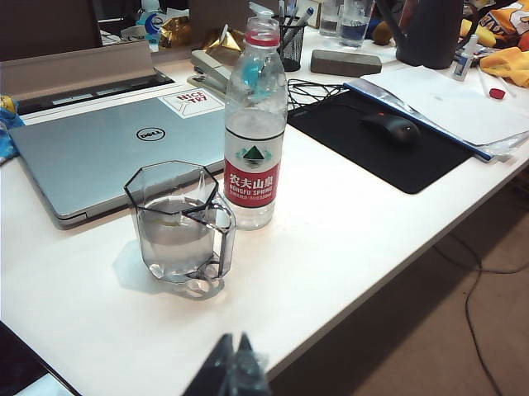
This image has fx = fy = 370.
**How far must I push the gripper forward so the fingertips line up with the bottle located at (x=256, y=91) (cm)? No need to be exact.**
28 cm

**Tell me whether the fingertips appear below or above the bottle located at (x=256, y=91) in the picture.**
below

